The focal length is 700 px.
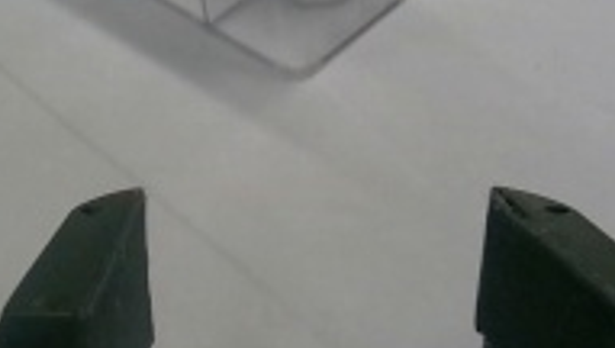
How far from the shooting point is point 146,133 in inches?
8.48

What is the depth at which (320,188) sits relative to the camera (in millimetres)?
199

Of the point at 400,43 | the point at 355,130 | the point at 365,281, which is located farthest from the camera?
the point at 400,43

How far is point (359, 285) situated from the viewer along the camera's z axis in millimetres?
179

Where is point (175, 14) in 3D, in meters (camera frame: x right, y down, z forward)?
(-0.048, -0.057, 0.252)

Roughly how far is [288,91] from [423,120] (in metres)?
0.043

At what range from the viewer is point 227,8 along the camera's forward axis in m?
0.229

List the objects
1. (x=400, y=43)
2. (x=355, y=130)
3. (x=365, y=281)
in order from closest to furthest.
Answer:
(x=365, y=281), (x=355, y=130), (x=400, y=43)

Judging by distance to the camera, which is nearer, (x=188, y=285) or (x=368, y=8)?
(x=188, y=285)

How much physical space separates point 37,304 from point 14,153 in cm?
15.9

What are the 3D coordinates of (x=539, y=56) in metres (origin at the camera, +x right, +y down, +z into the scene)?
(0.072, -0.037, 0.228)

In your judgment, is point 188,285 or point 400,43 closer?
point 188,285

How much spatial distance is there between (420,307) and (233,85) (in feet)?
0.316

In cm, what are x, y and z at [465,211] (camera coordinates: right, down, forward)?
(4.2, 1.0, 19.2)

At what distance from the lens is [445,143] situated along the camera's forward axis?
0.207 metres

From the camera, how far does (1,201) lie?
0.202m

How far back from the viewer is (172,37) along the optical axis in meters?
0.245

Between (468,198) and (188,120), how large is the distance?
8.8 centimetres

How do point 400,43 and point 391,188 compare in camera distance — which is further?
point 400,43

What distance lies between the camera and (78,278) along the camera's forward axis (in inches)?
2.94

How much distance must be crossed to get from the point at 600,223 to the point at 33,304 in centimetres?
15.8

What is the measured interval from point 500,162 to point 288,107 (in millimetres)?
65

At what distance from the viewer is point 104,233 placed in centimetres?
8.6
